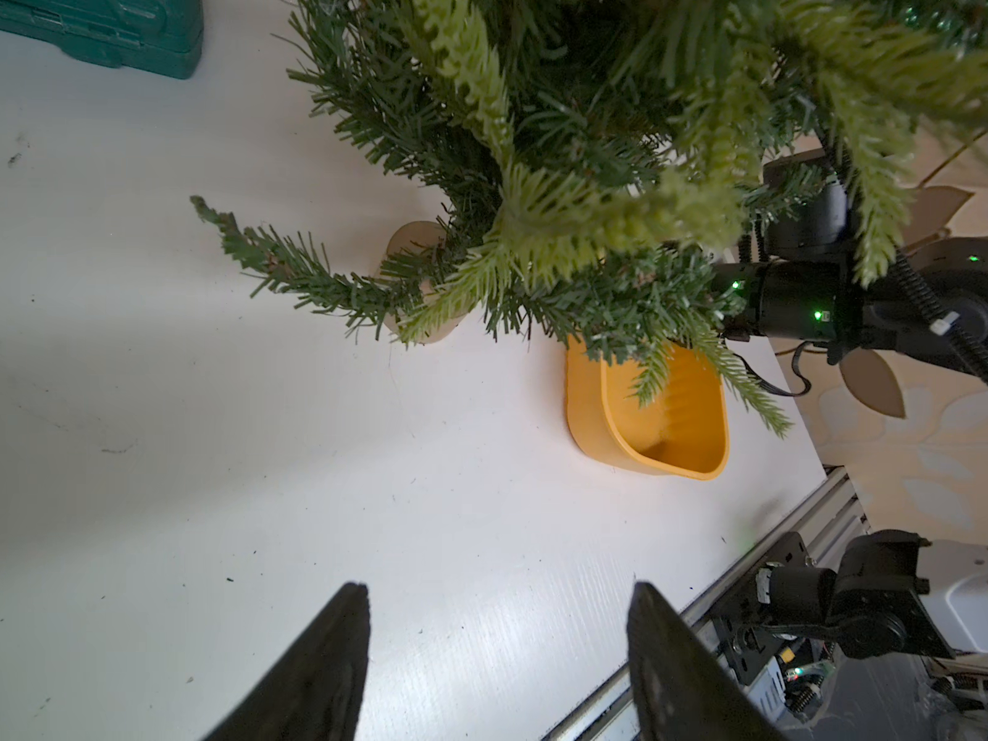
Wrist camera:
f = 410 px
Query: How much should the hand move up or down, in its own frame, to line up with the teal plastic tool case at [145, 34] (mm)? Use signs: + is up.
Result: 148
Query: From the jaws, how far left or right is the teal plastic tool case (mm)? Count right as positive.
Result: -226
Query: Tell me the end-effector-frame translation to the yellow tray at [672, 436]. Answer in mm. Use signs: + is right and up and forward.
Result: (184, -171, 303)
